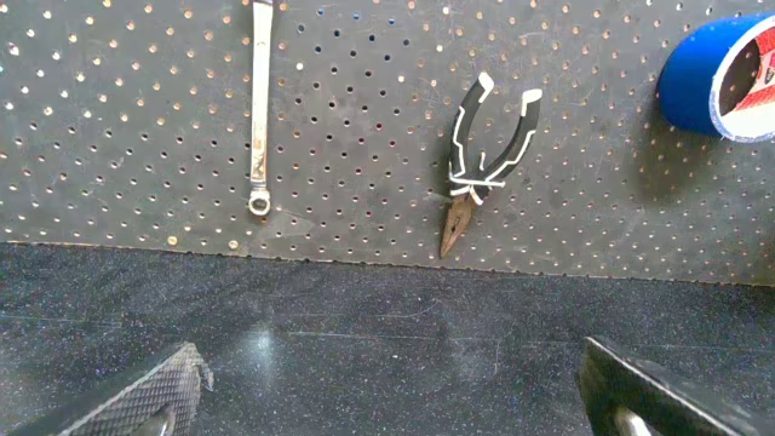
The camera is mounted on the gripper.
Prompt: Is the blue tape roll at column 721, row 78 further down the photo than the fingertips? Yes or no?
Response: No

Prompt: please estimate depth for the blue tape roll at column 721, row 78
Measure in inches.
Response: 11.0

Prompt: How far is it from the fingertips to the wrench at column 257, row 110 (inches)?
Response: 9.9

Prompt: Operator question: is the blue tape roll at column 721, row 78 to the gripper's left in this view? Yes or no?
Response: No

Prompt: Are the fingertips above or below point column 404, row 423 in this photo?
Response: Above

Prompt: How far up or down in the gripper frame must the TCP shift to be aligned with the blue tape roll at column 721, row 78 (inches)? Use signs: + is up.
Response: 1.6

